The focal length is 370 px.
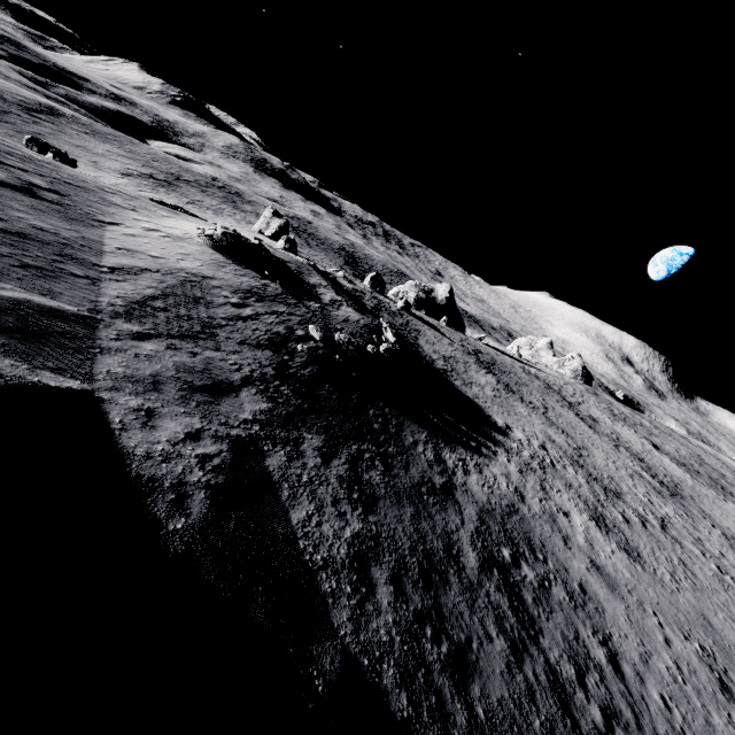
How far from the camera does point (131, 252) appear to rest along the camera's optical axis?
1514cm

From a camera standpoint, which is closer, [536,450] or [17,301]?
[17,301]

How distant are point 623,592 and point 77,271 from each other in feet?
77.3

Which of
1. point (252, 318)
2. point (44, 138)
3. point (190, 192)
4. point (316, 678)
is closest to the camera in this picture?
point (316, 678)

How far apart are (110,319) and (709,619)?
27.2 meters

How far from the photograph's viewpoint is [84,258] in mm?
12766

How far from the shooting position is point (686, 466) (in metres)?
52.9

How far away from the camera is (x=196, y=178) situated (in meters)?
73.2

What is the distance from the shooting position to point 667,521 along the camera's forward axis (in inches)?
1033

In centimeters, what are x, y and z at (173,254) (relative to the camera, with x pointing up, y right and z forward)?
(522, -894, 1697)

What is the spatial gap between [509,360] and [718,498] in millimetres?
29408

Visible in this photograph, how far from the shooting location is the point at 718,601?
746 inches

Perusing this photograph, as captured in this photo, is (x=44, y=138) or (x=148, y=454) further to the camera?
(x=44, y=138)

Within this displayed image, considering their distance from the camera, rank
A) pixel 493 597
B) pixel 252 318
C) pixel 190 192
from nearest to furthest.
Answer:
pixel 493 597 < pixel 252 318 < pixel 190 192

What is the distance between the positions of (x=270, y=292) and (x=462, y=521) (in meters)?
14.2

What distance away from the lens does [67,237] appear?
13.2 meters

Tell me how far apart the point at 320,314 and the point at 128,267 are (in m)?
9.54

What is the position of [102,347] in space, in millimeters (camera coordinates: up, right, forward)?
(520, -6849, 9508)

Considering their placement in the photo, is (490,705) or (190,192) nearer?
(490,705)

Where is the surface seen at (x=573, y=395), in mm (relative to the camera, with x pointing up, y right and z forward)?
(-4462, 32692, 58281)

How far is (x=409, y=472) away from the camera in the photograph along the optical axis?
14.1 metres

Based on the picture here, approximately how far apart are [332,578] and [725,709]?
14.7 metres

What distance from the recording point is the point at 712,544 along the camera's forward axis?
26797 mm
